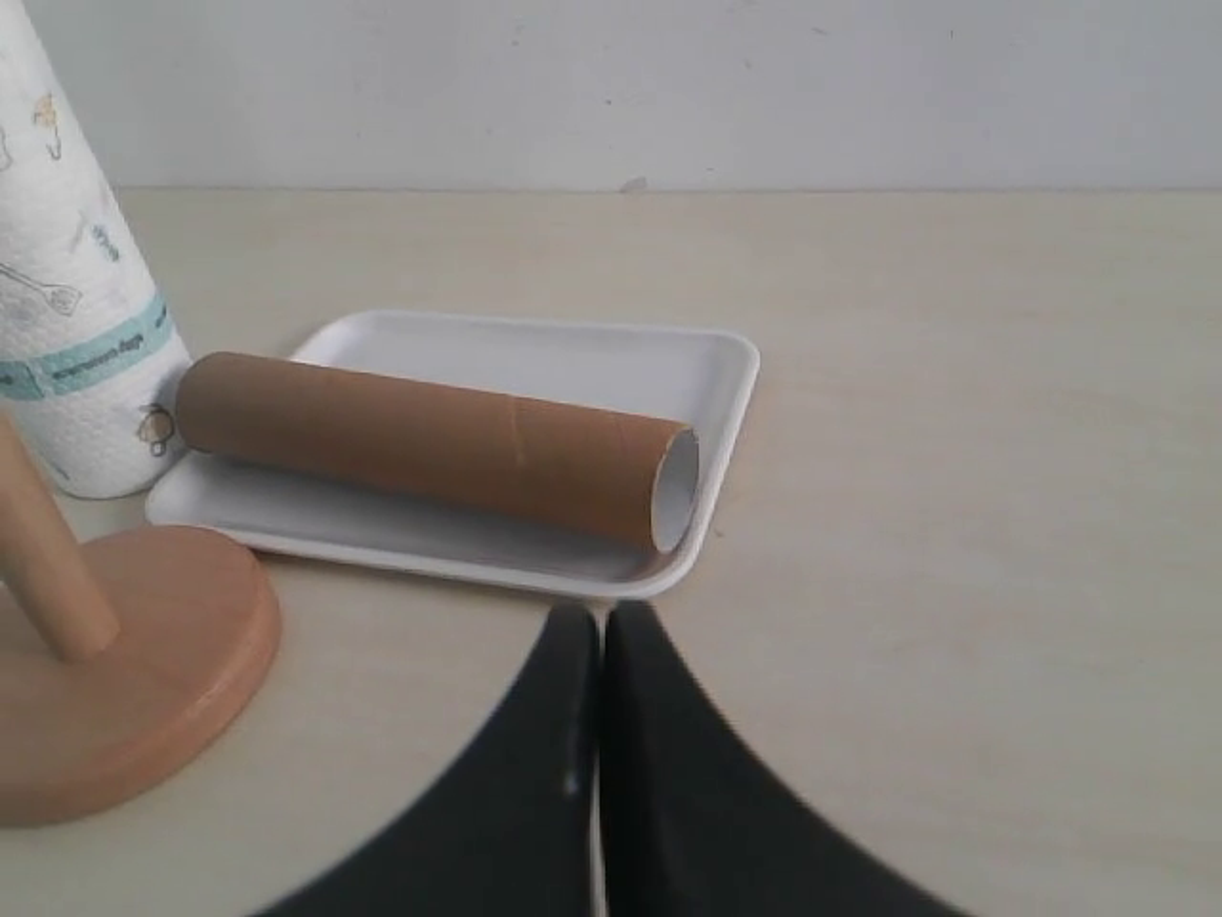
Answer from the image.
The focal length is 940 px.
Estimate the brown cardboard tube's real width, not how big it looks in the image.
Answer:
about 4.7 cm
